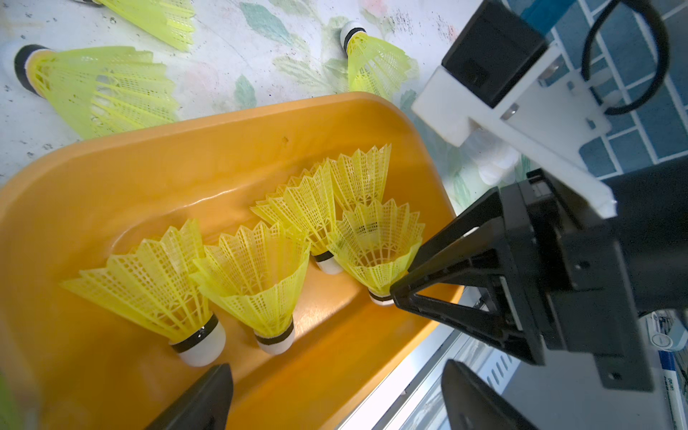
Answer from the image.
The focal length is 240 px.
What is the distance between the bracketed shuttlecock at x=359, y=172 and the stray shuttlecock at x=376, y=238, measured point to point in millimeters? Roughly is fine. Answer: around 50 mm
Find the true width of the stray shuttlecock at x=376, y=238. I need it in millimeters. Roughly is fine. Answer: around 60 mm
